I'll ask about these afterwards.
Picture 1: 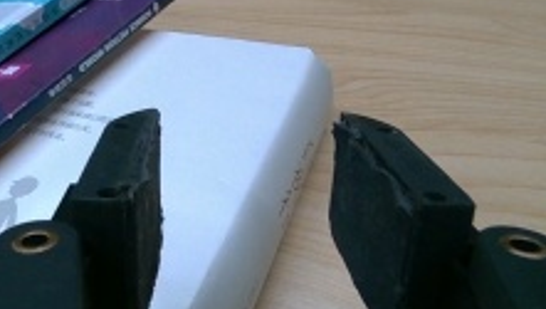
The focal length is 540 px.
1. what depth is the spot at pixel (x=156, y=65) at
20.9 cm
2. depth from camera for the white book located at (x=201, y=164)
16.9 cm
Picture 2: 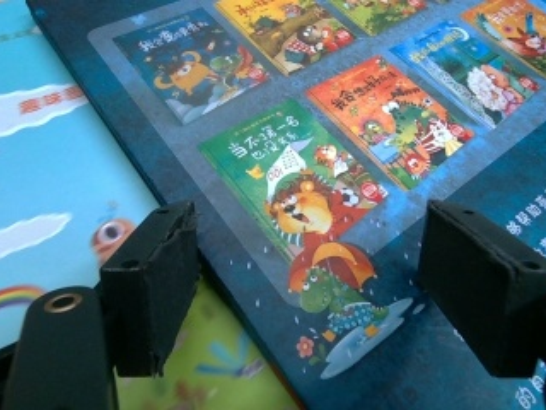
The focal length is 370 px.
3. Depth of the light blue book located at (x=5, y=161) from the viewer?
12.0 cm
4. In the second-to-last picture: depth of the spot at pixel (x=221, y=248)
14.7 cm
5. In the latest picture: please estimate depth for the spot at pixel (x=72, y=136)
12.7 cm
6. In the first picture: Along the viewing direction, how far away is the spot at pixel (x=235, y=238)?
15.2 cm
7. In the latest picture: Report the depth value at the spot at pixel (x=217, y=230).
9.6 cm
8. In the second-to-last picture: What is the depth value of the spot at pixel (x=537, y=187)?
21.3 cm
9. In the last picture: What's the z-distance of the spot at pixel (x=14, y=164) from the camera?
12.0 cm
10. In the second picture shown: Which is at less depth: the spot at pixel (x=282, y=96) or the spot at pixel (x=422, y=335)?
The spot at pixel (x=422, y=335)
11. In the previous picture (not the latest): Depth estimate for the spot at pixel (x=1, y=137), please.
16.5 cm
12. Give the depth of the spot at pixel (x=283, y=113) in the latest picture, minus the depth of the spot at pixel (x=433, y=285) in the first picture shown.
4.5 cm
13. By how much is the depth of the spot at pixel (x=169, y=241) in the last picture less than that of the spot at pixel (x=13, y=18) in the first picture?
13.0 cm
